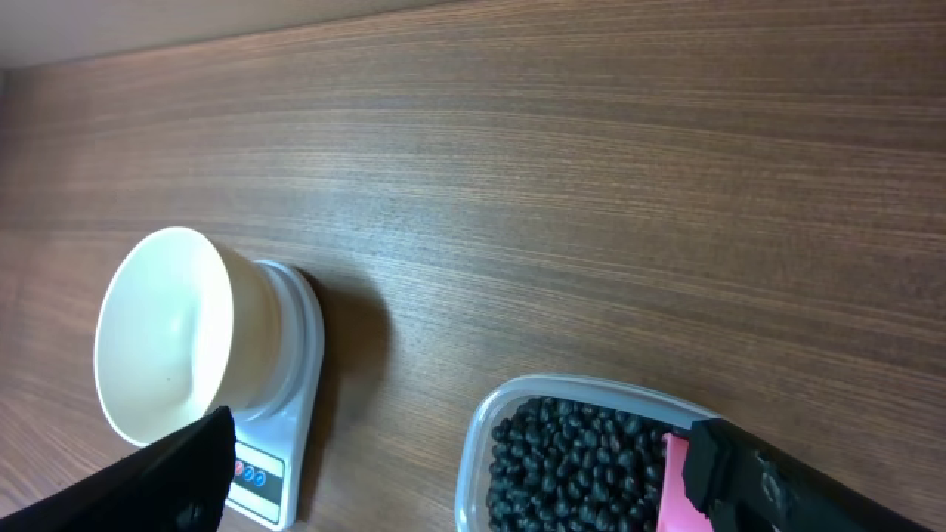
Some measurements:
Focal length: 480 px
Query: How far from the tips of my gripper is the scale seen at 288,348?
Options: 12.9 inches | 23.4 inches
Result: 12.9 inches
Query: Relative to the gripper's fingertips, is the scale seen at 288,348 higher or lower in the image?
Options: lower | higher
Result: higher
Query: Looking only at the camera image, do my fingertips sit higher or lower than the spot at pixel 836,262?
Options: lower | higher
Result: lower
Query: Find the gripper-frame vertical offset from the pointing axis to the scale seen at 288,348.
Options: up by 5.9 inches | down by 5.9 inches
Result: down by 5.9 inches
